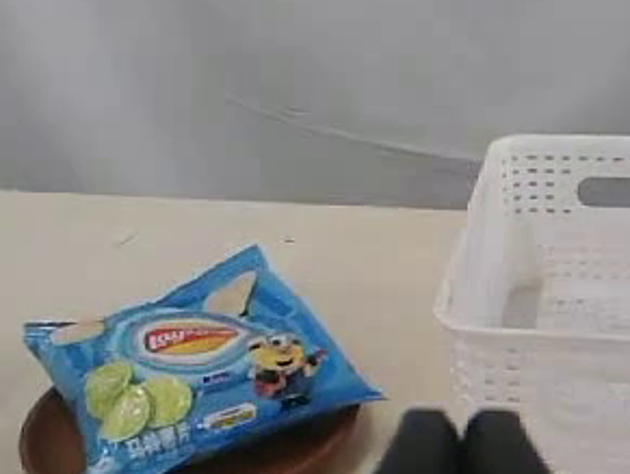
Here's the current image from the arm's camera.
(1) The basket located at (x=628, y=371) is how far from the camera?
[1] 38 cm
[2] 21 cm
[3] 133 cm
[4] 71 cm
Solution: 1
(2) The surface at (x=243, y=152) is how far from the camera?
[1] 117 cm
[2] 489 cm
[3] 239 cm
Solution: 1
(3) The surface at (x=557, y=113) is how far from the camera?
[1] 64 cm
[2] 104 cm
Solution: 2
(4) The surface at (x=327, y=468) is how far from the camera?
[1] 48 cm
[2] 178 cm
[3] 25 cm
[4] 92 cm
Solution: 1
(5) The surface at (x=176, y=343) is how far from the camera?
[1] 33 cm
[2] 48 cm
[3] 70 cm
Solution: 2
